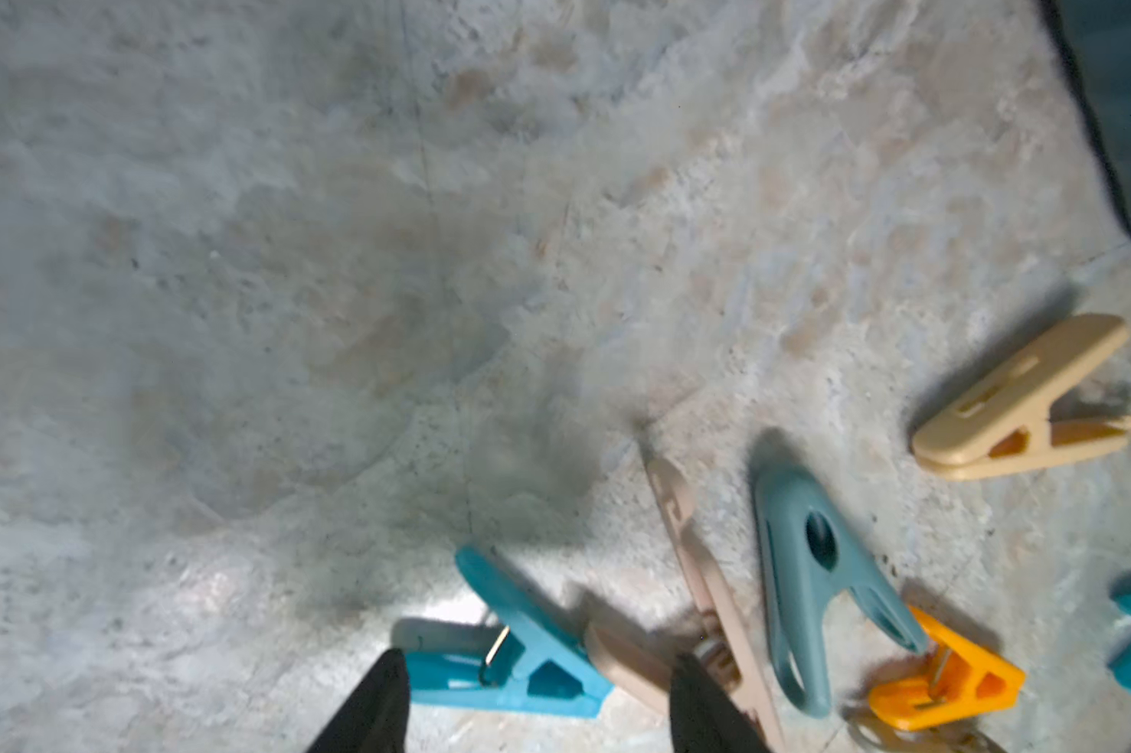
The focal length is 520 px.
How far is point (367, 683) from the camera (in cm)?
8.3
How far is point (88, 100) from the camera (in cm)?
8.2
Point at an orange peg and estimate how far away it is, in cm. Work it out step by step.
Location: (969, 682)
Opposite edges: (927, 728), (970, 641)
Size in the image = √((970 − 927)² + (728 − 641)²) = 97 px
Actual size ≈ 2.5 cm
Distance from the camera = focal length × actual size / size in the image = 520 × 2.5 / 97 = 13.4 cm
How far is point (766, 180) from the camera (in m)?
0.110
